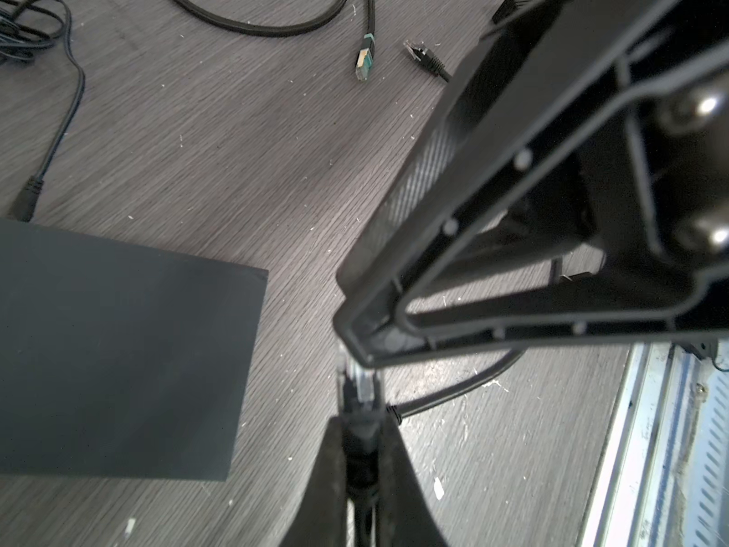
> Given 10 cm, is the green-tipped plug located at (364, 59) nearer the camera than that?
No
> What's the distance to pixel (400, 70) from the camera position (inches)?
Approx. 11.2 in
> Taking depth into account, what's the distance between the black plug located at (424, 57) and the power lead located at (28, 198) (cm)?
Approx. 31.3 cm
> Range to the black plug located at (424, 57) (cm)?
Approx. 28.8 cm
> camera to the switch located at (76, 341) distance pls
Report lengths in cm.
Approx. 14.5 cm
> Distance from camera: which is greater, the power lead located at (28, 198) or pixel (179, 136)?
Pixel (179, 136)
